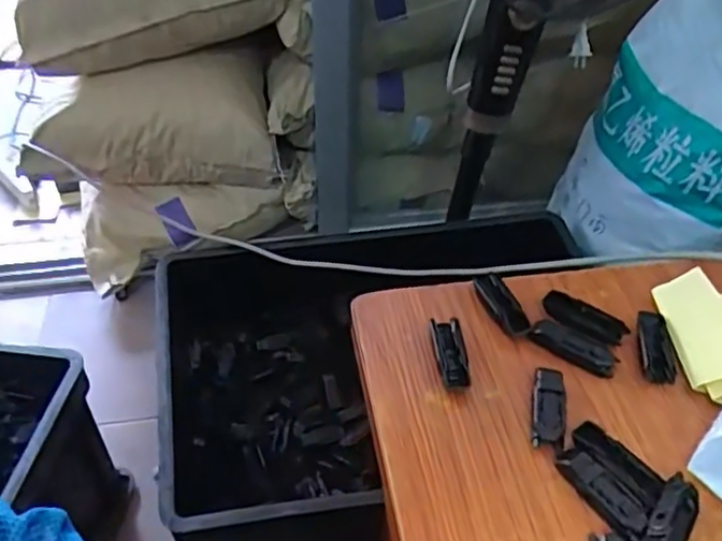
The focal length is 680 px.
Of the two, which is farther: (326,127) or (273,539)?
(326,127)

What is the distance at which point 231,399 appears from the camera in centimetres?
94.4

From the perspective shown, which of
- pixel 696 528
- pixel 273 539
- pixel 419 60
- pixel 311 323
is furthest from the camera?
pixel 419 60

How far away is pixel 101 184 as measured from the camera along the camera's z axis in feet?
3.900

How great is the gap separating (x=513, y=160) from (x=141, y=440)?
91.6cm

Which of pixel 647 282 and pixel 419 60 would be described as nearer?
pixel 647 282

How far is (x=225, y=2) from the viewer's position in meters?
1.023

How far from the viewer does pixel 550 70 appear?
1211mm

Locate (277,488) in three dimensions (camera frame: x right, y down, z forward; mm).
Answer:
(-104, 272, 847)

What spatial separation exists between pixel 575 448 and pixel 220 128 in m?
0.897

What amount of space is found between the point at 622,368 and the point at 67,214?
1.283m

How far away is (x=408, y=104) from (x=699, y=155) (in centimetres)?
53.4

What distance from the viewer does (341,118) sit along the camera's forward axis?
4.166 ft

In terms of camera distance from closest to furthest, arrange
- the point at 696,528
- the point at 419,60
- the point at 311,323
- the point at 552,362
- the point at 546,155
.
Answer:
the point at 696,528 < the point at 552,362 < the point at 311,323 < the point at 419,60 < the point at 546,155

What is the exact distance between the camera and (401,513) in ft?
1.407

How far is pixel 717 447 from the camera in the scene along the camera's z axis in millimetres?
429

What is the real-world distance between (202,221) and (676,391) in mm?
1015

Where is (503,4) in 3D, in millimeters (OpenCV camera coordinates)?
(168, -314, 804)

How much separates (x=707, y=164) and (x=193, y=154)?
82.9cm

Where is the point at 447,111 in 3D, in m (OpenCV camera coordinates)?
(0.156, -0.288, 1.231)

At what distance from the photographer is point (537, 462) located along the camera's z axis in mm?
451

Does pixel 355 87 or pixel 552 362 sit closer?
pixel 552 362

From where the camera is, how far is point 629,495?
0.425m
